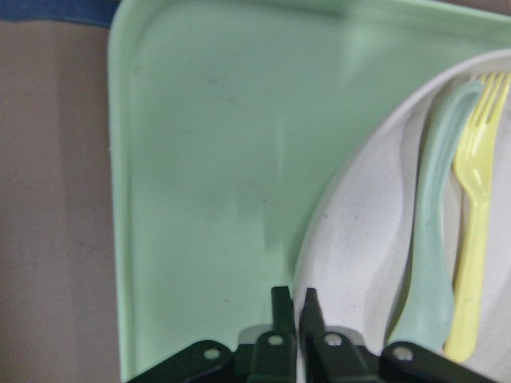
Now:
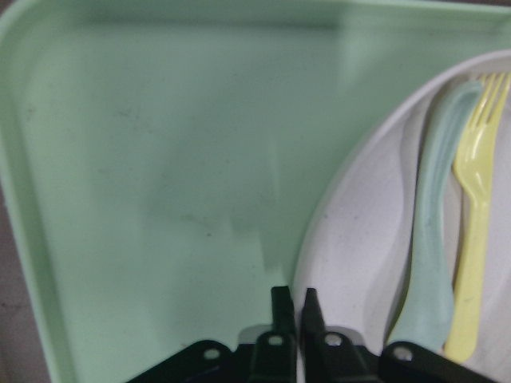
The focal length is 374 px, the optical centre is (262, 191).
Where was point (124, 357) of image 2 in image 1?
[158, 293]
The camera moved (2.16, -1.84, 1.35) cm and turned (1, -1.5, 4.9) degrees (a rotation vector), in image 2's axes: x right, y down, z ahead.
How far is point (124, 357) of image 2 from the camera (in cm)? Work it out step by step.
Match in image 1: (158, 293)
Lens distortion: small
With the camera's turn undone = (158, 293) rotated by (-1, 1.5, -4.9) degrees = (177, 307)
Parallax in x = 177 - 124 = 53 px
Pixels from centre = 177 - 262 = -85 px
Depth = (focal length * move right - pixels from centre * move ahead) / parallax = (374 * 2.16 - (-85) * 1.35) / 53 = (807.84 - (-114.75)) / 53 = 922.59 / 53 = 17.4 cm
